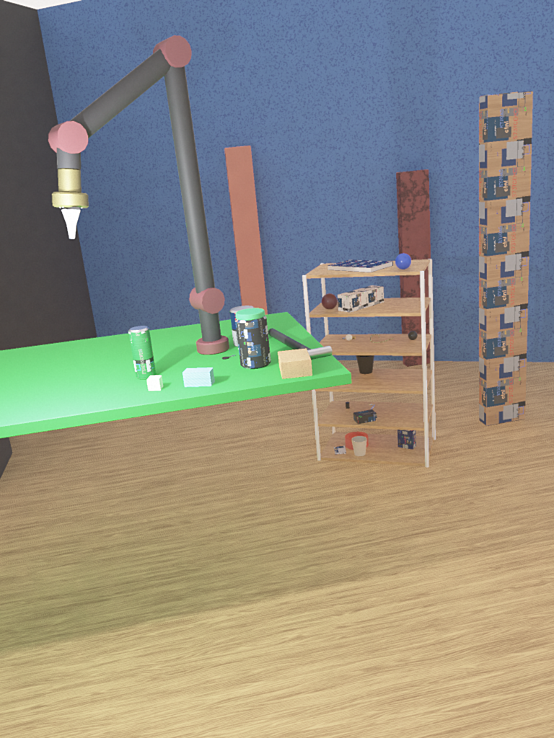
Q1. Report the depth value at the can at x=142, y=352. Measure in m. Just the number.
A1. 1.68

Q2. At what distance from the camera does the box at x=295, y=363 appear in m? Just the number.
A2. 1.60

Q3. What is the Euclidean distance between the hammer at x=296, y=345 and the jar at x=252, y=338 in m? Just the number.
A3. 0.17

